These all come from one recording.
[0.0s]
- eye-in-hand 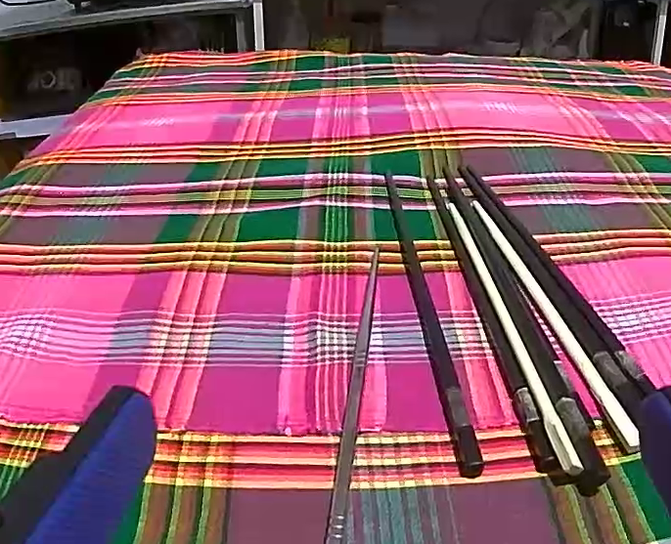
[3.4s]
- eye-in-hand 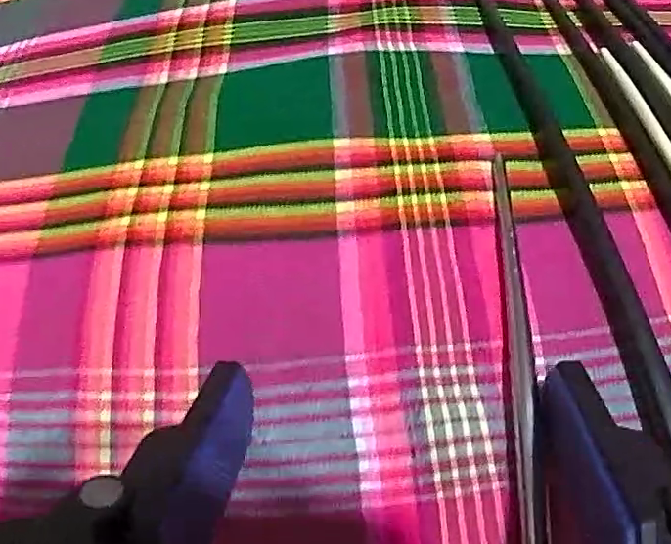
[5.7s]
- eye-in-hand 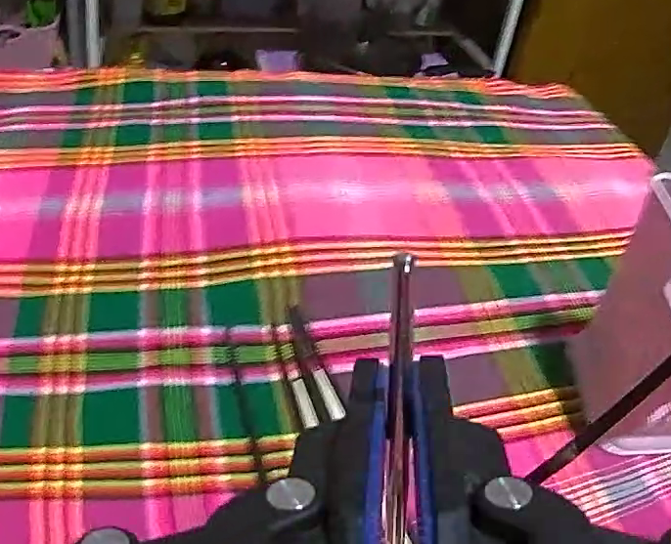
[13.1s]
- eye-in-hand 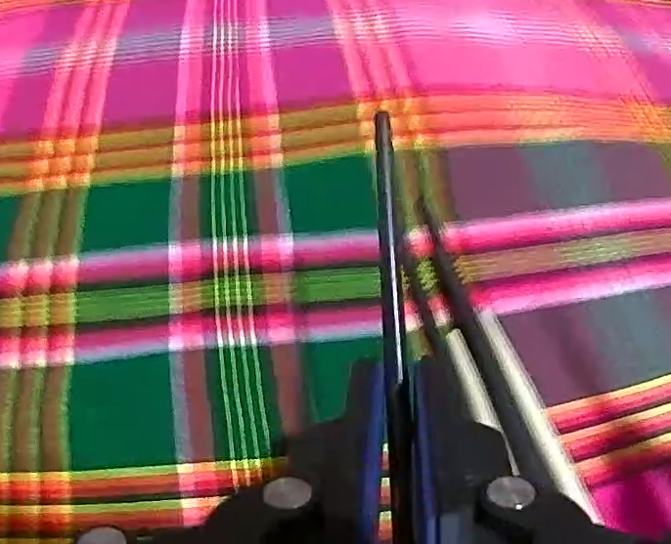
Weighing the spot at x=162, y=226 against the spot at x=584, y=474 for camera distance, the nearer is the spot at x=584, y=474.
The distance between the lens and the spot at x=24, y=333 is 18.3 centimetres.
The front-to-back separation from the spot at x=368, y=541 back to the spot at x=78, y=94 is 16.8 centimetres.
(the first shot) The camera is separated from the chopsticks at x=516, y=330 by 25.3 centimetres.
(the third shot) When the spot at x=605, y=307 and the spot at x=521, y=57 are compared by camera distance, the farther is the spot at x=521, y=57.
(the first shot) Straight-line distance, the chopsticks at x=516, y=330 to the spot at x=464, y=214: 10.8 centimetres.
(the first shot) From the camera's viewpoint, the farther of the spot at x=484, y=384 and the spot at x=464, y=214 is the spot at x=464, y=214.
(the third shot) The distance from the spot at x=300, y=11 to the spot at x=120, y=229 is 128.5 centimetres.
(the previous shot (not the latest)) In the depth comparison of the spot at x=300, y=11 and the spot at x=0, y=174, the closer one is the spot at x=0, y=174.
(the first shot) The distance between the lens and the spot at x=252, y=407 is 23.0 centimetres.
